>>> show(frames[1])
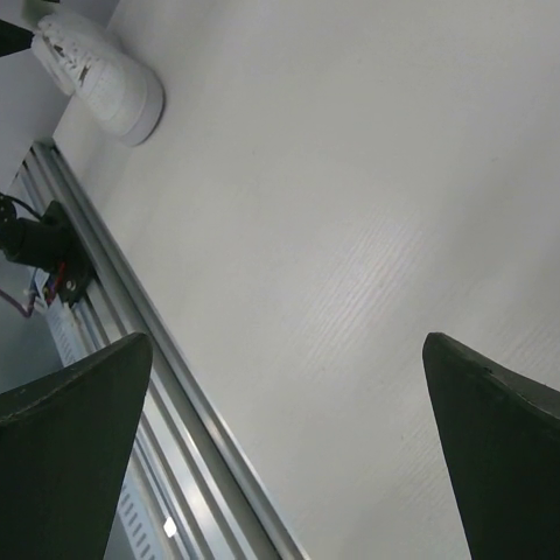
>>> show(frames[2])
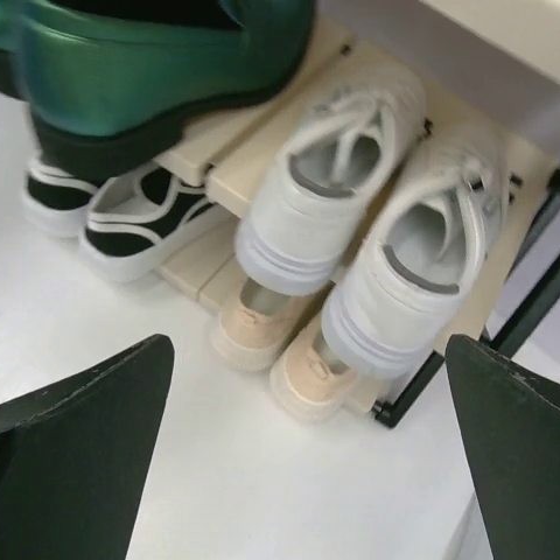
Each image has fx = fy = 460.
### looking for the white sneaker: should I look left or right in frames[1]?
left

